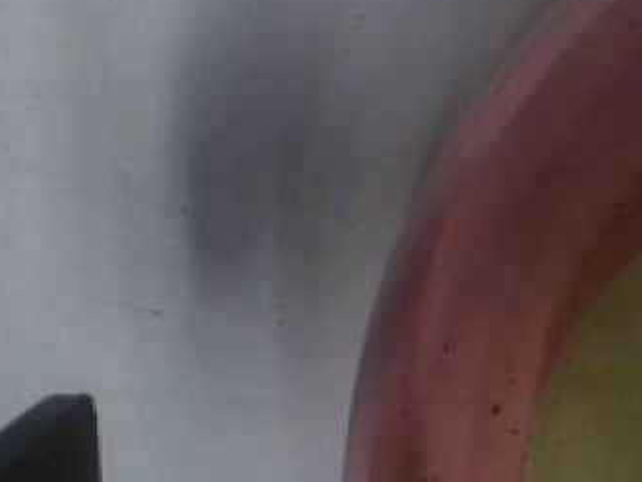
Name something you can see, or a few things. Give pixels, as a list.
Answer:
- round pink plate (550, 173)

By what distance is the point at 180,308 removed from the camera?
0.168 metres

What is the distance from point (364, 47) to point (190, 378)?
6.6cm

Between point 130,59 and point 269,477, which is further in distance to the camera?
point 269,477

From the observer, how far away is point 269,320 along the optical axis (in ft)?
0.555

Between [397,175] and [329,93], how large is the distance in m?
0.018

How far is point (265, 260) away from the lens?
165 mm

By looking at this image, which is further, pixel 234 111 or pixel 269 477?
pixel 269 477

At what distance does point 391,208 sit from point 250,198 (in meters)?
0.023

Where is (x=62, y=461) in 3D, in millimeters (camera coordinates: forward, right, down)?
(108, -28, 24)

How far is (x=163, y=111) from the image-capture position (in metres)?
0.155

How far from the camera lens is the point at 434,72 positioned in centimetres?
15.3

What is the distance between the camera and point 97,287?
0.166 m

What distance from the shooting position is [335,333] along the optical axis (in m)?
0.170

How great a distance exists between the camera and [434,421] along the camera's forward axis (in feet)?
0.543

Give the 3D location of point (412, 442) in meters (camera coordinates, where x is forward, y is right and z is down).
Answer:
(0.166, 0.016, 0.035)

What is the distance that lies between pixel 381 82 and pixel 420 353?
0.045 meters

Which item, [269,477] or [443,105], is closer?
[443,105]
